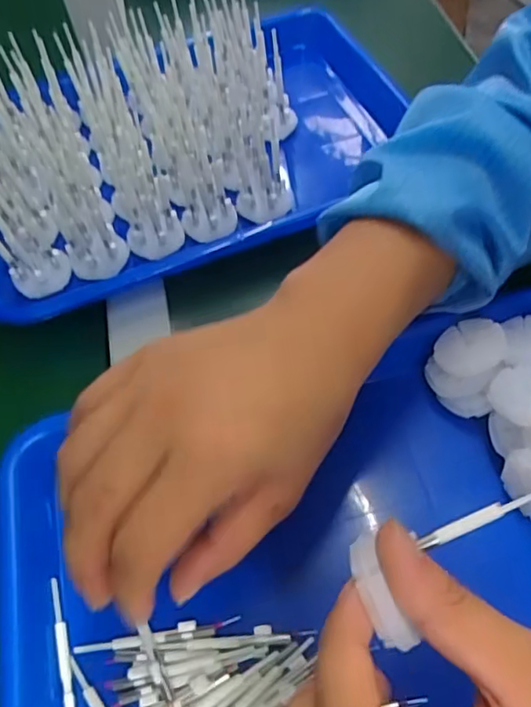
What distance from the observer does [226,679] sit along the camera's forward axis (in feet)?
0.86

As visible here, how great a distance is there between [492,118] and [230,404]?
20.3 centimetres

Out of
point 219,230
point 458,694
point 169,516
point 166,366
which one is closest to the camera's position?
point 458,694

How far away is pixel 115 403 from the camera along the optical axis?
9.74 inches

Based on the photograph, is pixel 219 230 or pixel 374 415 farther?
pixel 219 230

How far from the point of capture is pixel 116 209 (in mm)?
435

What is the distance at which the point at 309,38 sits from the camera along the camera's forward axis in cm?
52.8

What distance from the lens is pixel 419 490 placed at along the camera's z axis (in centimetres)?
32.0

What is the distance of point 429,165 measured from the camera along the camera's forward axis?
31.6 centimetres

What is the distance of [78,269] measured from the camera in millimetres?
407

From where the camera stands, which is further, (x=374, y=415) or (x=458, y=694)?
(x=374, y=415)

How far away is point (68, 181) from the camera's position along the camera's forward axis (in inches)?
17.06

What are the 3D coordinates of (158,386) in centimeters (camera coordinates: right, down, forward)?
(-4.3, 1.3, 24.1)

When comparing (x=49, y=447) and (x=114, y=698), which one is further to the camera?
(x=49, y=447)

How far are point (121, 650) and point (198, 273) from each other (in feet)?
0.77

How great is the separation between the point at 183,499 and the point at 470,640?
4.17 inches

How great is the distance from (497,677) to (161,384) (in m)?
0.15

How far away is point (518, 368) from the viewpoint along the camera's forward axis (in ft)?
1.01

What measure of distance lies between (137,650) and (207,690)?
0.04 metres

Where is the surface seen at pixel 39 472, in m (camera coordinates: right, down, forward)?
(-0.118, 0.062, 0.316)

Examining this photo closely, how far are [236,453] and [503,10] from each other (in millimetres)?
2264

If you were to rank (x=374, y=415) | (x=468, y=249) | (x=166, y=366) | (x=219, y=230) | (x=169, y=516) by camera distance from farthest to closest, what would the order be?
(x=219, y=230)
(x=374, y=415)
(x=468, y=249)
(x=166, y=366)
(x=169, y=516)

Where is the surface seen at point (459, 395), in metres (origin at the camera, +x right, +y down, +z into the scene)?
(0.104, 0.023, 0.314)
